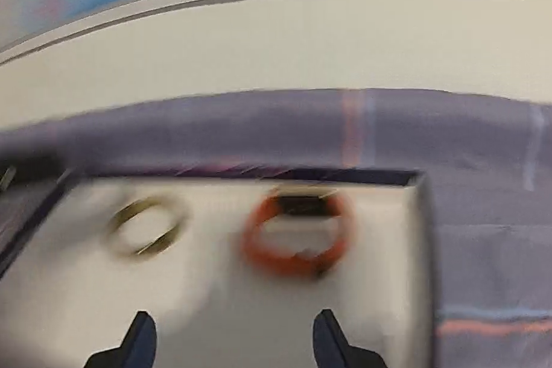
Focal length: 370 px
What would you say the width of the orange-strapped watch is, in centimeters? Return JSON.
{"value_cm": 6.7}
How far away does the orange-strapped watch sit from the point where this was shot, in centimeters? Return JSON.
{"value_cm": 24.2}
